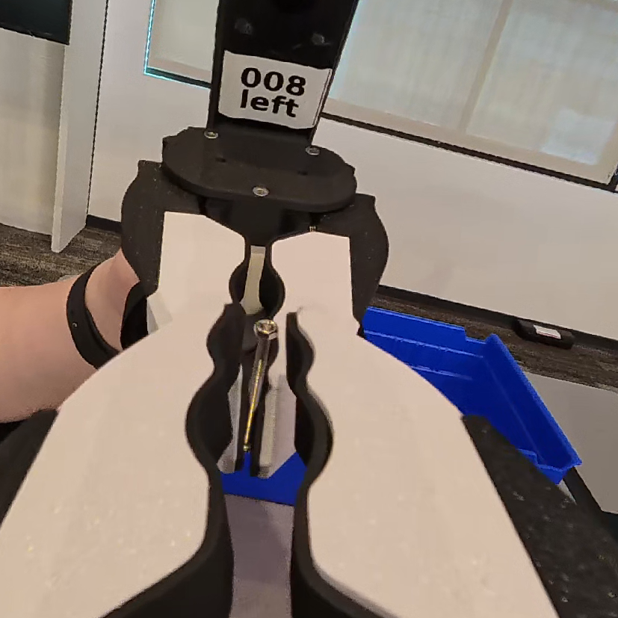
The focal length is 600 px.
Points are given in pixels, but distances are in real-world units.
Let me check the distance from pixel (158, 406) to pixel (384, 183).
Approximately 2.94 m.

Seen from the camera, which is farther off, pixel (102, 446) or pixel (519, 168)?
That would be pixel (519, 168).

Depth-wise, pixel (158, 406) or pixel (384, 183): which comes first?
Pixel (158, 406) is closest.

